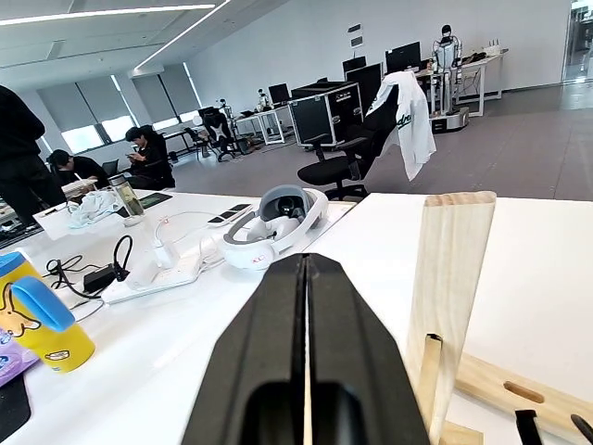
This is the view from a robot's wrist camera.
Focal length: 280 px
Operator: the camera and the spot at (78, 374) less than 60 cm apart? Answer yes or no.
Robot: Yes
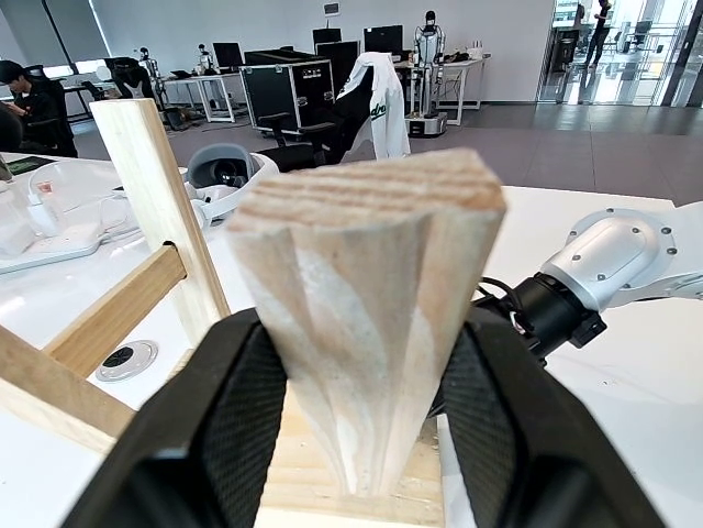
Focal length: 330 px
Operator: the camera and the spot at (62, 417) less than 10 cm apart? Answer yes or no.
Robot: No
